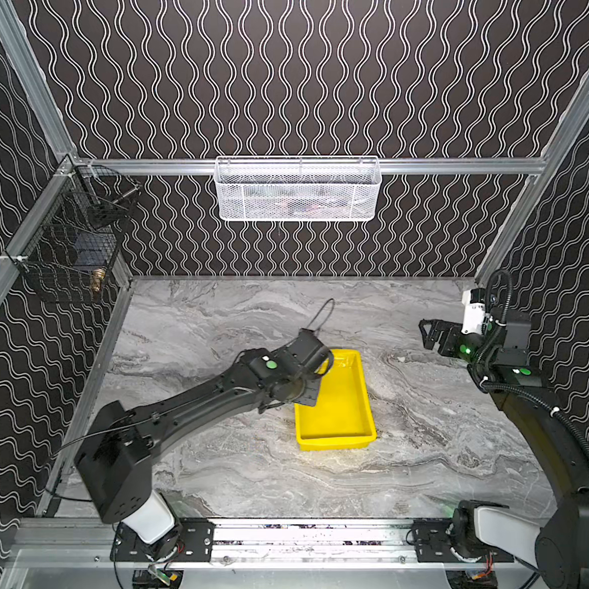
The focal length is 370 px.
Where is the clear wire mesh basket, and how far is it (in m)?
(271, 184), 0.609 m
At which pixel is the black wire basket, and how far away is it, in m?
(71, 255), 0.940 m
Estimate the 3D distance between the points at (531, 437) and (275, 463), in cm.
52.6
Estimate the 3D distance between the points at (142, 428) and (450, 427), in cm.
75.7
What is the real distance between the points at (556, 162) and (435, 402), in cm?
66.4
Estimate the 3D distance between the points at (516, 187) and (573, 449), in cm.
79.2
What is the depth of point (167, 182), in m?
1.022
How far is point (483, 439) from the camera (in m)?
0.895
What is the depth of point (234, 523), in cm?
79.1
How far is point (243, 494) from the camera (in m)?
0.822
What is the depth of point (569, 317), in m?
0.873
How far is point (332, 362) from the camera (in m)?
0.651
